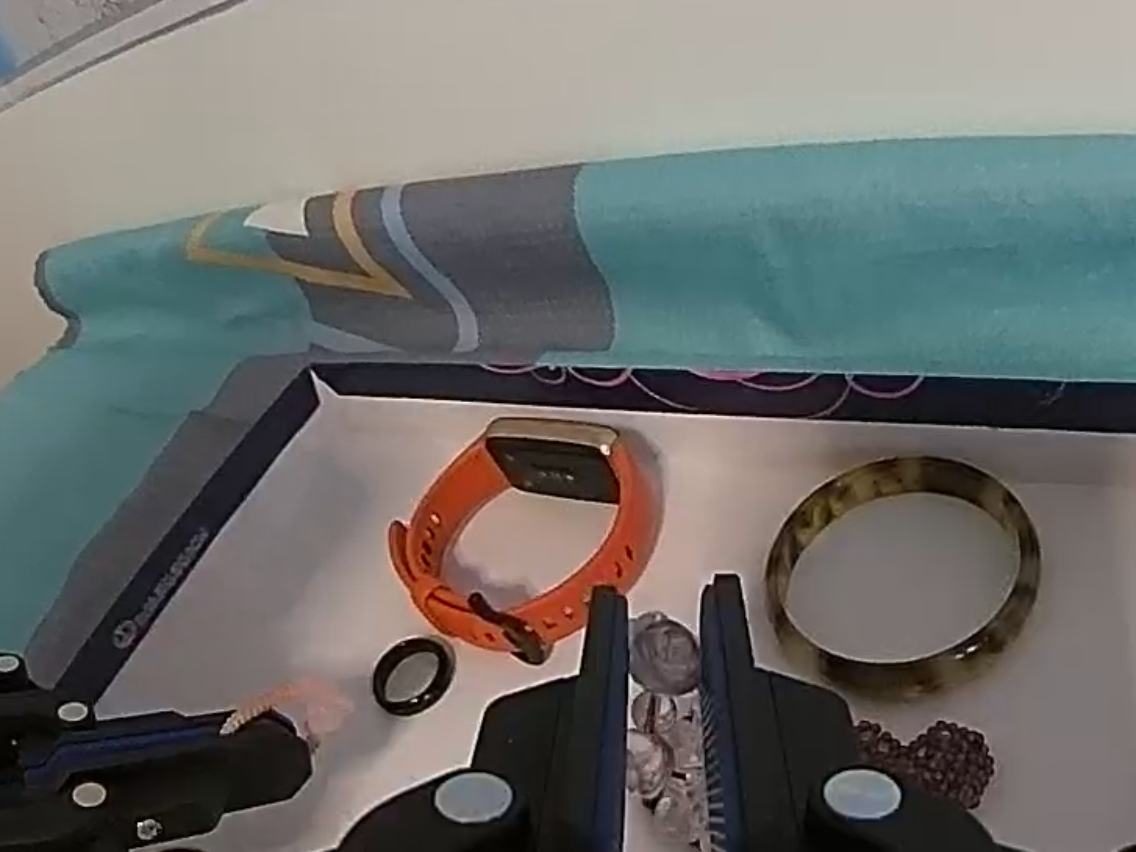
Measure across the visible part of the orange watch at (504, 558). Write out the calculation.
Physical size: about 6.6 cm
Endpoints: (433, 624), (628, 444)
Size in the image = sqrt((628 - 433)^2 + (624 - 444)^2) = 265 px
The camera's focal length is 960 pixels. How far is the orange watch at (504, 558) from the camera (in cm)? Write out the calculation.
Distance = focal length * physical size / size in the image = 960 * 6.6 / 265 = 23.9 cm
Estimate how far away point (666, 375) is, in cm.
24.5
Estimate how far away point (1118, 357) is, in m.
0.255
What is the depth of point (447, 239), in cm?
35.3
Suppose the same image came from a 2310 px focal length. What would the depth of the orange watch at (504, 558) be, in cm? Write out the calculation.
Distance = focal length * physical size / size in the image = 2310 * 6.6 / 265 = 57.5 cm
